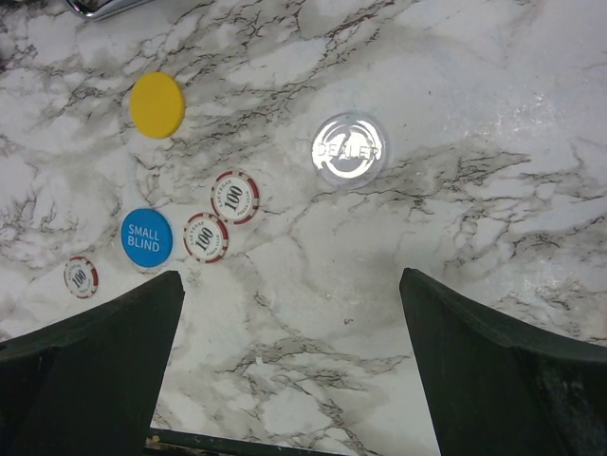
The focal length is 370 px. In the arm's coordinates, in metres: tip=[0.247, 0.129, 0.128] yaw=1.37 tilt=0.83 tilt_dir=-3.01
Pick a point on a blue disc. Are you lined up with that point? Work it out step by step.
Blue disc: pixel (146, 235)
Spot straight below the gripper: (355, 242)
Gap right in the image ~ -0.175 m
Gap up in the image ~ 0.002 m
Image right, in the arm's axes = (cos(yaw), sin(yaw)) = (cos(1.37), sin(1.37)) = (0.199, 0.980)
Image up, in the arm's axes = (-sin(yaw), cos(yaw)) = (-0.980, 0.199)
Move = gap right * image right + gap up * image up = -0.175 * (0.199, 0.980) + 0.002 * (-0.980, 0.199) = (-0.037, -0.171) m
New position = tip + move = (0.247, 0.129) + (-0.037, -0.171) = (0.210, -0.042) m
Length of the move = sqrt((-0.037)**2 + (-0.171)**2) = 0.175 m
Lined up (within 0.02 m)? 0.175 >= 0.02, so no
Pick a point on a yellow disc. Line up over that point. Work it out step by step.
Yellow disc: pixel (156, 97)
Spot straight below the gripper: (355, 242)
Gap right in the image ~ -0.155 m
Gap up in the image ~ 0.111 m
Image right, in the arm's axes = (cos(yaw), sin(yaw)) = (cos(1.37), sin(1.37)) = (0.199, 0.980)
Image up, in the arm's axes = (-sin(yaw), cos(yaw)) = (-0.980, 0.199)
Move = gap right * image right + gap up * image up = -0.155 * (0.199, 0.980) + 0.111 * (-0.980, 0.199) = (-0.140, -0.130) m
New position = tip + move = (0.247, 0.129) + (-0.140, -0.130) = (0.107, -0.001) m
Length of the move = sqrt((-0.140)**2 + (-0.130)**2) = 0.191 m
Lined up to begin with (within 0.02 m)? 0.191 >= 0.02, so no
